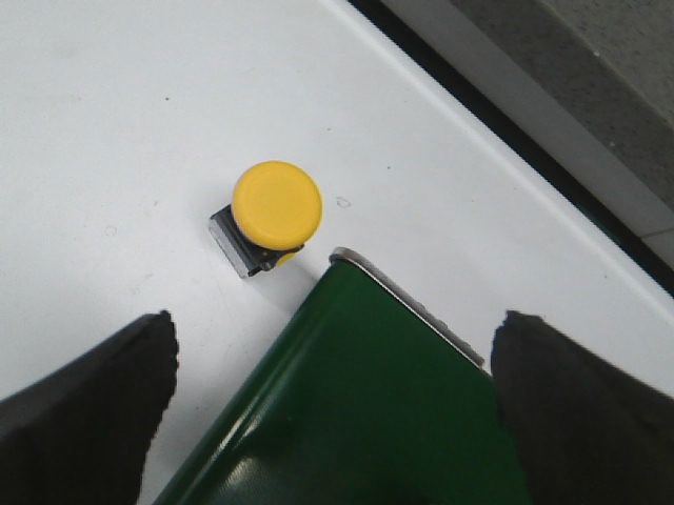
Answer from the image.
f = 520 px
Would a 2 inches slot accommodate the yellow button at (277,207) widthwise? (Y/N)
Answer:
Y
Work out how far the yellow button at (277,207) is from the camera's viewpoint.
Answer:
About 8.3 inches.
